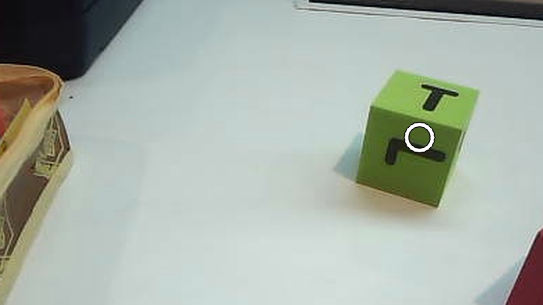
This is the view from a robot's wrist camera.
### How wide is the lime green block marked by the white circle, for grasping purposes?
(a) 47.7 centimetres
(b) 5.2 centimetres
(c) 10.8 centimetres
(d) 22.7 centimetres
b

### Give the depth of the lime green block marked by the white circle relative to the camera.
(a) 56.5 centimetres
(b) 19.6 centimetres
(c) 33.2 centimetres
c

